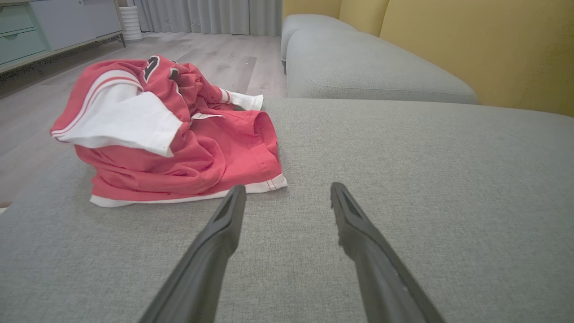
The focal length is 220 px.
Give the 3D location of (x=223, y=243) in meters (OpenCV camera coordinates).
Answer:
(-0.022, 0.026, 0.076)

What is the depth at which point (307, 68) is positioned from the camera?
728mm

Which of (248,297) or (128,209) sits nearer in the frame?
(248,297)

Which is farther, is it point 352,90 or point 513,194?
point 352,90

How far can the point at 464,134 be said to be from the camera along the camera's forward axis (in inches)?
12.31

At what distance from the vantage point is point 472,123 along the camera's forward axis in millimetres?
349

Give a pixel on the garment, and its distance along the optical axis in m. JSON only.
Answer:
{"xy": [166, 135], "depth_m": 0.178}

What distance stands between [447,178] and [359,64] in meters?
0.575

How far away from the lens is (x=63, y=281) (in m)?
0.151

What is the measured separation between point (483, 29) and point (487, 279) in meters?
0.905

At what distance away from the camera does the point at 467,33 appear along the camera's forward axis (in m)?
0.745

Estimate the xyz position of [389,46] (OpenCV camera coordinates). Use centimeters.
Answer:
(47.4, -57.3, 99.2)

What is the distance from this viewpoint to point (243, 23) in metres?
3.274

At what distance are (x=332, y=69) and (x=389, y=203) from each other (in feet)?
1.899

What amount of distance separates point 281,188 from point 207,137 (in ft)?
0.354

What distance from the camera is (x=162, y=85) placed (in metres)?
0.225

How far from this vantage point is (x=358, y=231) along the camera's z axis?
0.075 meters

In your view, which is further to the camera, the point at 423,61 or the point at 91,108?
the point at 423,61
